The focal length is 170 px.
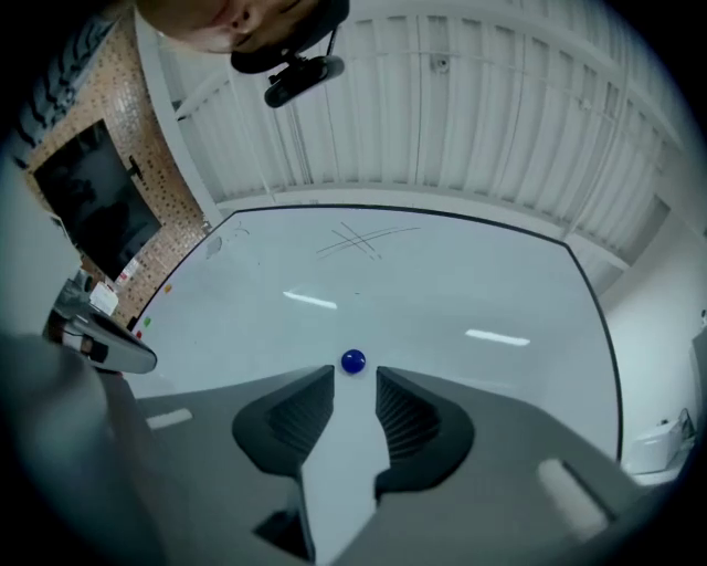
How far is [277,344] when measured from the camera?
220mm

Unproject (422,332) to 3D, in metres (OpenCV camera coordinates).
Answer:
(0.090, 0.068, 0.209)

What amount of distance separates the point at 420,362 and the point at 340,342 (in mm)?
105

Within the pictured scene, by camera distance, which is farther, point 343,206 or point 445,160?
point 445,160

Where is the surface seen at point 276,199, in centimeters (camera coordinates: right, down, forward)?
(-89.9, -94.0, 170.1)

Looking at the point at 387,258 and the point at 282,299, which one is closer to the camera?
the point at 282,299

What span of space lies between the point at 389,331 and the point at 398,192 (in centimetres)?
150.0

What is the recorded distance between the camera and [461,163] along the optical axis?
1162mm

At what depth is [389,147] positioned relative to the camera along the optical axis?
1.24 meters

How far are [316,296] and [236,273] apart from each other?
0.728 feet

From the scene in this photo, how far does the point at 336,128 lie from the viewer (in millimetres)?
1191

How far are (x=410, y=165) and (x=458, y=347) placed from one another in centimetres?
164.8

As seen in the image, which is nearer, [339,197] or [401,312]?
[401,312]

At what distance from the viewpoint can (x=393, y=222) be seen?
1.252 ft

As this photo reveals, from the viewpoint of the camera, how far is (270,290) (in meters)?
0.29

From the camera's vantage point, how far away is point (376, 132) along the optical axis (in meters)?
1.16

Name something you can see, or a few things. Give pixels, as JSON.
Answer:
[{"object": "dark screen", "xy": [95, 210]}, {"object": "brick wall", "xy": [166, 222]}]

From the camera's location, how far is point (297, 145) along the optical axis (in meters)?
1.35
